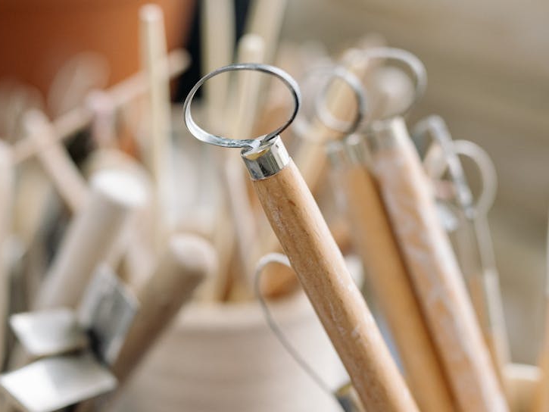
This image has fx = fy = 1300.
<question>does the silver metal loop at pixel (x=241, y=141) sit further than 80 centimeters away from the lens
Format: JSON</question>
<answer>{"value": false}</answer>
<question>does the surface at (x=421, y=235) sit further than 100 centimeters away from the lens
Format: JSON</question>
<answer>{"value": false}</answer>
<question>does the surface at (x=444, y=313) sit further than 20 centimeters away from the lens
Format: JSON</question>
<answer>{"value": true}</answer>
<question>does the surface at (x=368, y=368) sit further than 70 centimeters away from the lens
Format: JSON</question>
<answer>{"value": false}</answer>
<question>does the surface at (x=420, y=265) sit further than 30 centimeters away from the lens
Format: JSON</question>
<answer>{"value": true}</answer>
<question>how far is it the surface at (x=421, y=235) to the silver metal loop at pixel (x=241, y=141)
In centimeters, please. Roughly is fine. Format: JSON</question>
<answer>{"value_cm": 10}</answer>
